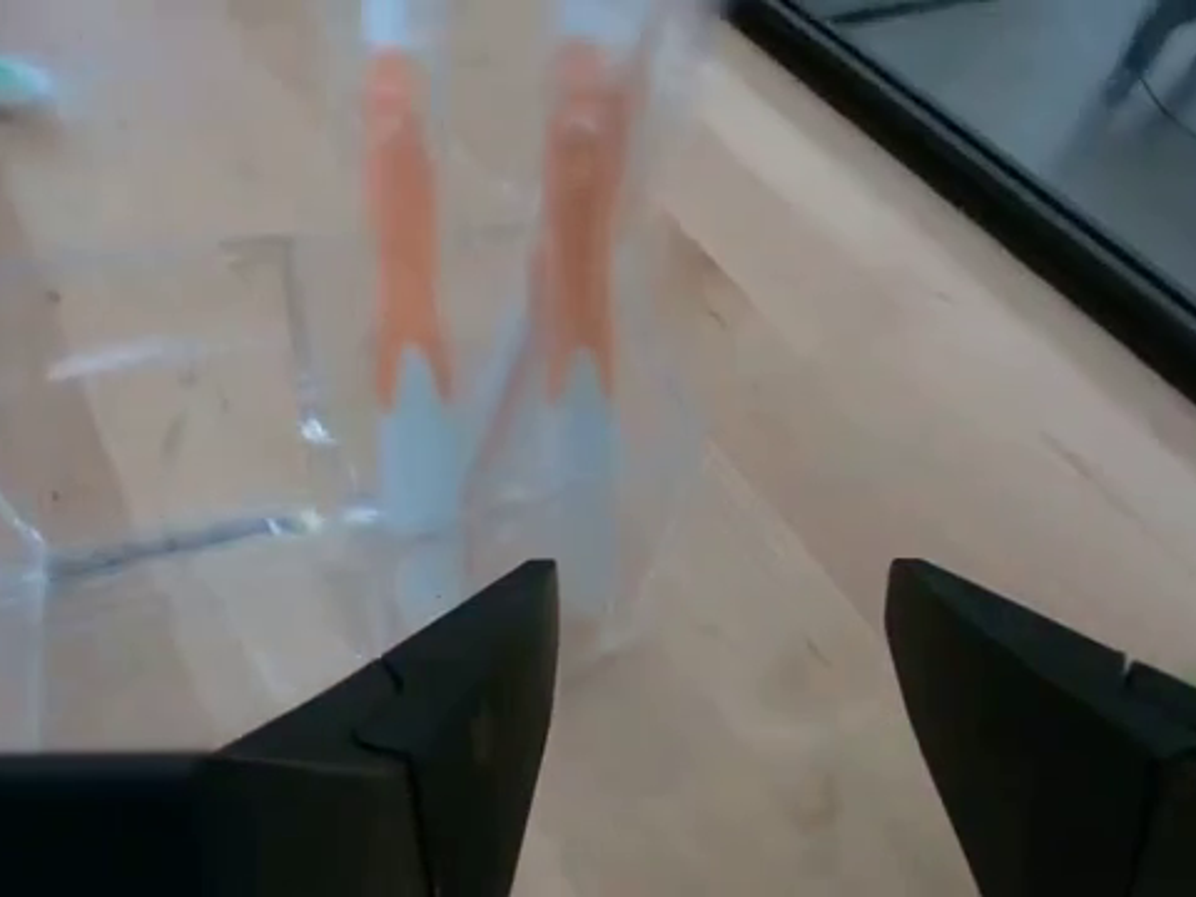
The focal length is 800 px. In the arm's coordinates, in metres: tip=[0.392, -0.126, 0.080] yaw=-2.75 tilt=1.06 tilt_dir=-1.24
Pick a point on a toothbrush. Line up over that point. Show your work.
Toothbrush: pixel (422, 437)
Spot straight below the gripper: (653, 779)
Error right in the image ≈ -0.063 m
Error up in the image ≈ 0.083 m
Image right, in the arm's axes = (cos(yaw), sin(yaw)) = (cos(-2.75), sin(-2.75)) = (-0.924, -0.382)
Image up, in the arm's axes = (-sin(yaw), cos(yaw)) = (0.382, -0.924)
Move = error right × image right + error up × image up = -0.063 × (-0.924, -0.382) + 0.083 × (0.382, -0.924) = (0.090, -0.053) m
New position = tip + move = (0.392, -0.126) + (0.090, -0.053) = (0.482, -0.179) m
Distance to move = √(0.090² + (-0.053)²) = 0.104 m
Lined up to begin with (within 0.02 m)? 0.104 ≥ 0.02, so no
